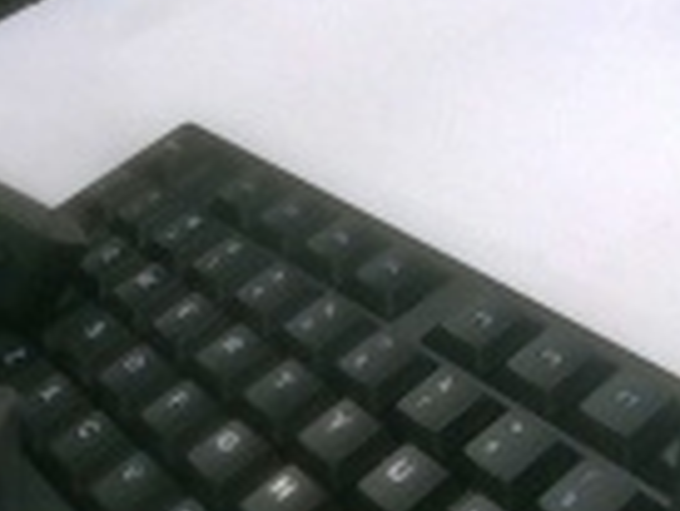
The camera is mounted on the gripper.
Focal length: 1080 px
How far off is pixel (205, 186) from whoever took this picture?
Roughly 0.304 meters from the viewpoint.
Checking: how far is pixel (478, 205) from my camera right now?
Depth: 0.305 meters.
Of pixel (513, 205) and pixel (161, 468), which one is farther from the camera?
Pixel (513, 205) is further away.
Please report the distance between the lens and pixel (637, 339).
About 0.255 meters.
camera to pixel (493, 409) distance pls
It's roughly 0.217 meters from the lens.
Please tell me the depth of pixel (379, 419) as seen from the camera.
That's 0.224 meters.
I'd like to know the distance between pixel (379, 419) and pixel (513, 205).
approx 0.099 meters
